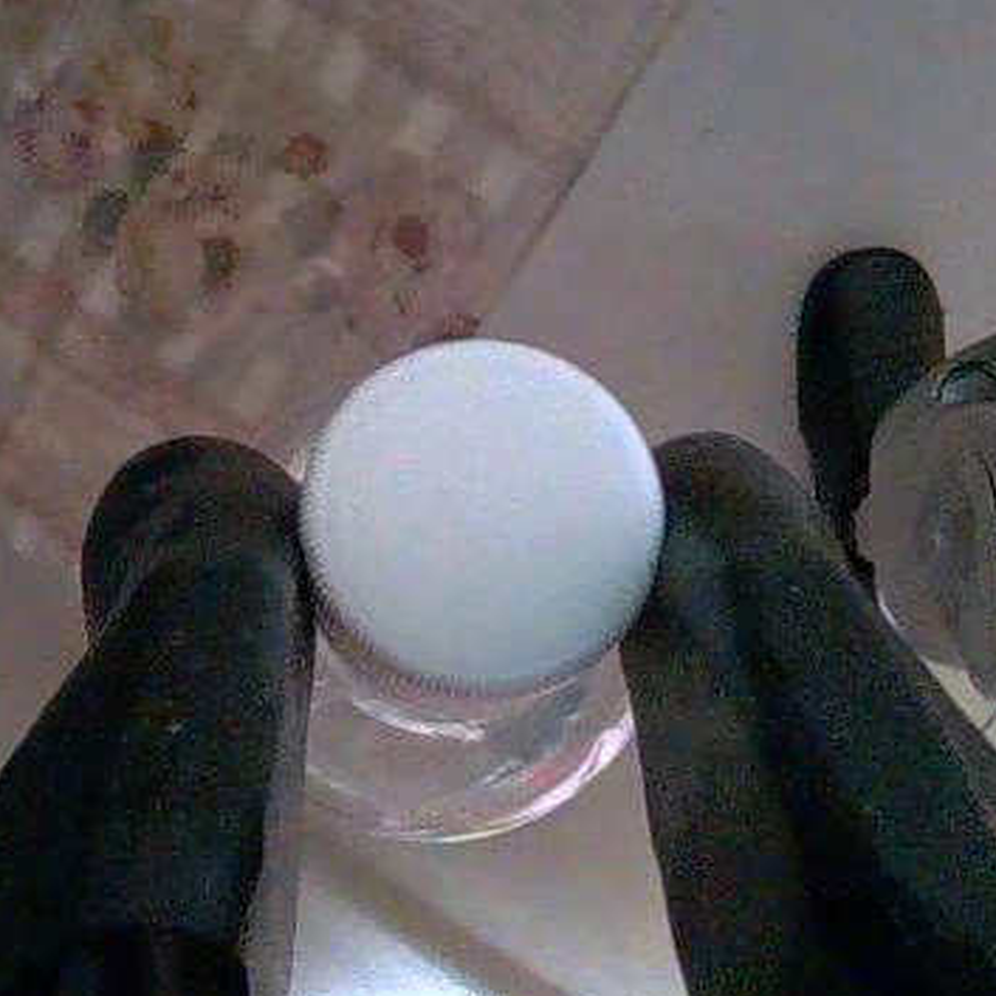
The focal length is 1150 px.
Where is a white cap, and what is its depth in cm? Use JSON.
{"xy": [483, 498], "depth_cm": 8.6}
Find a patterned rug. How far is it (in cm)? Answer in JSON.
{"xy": [246, 60], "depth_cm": 63.5}
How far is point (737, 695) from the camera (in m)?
0.07
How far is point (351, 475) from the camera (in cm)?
8.6
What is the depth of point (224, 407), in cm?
67.7
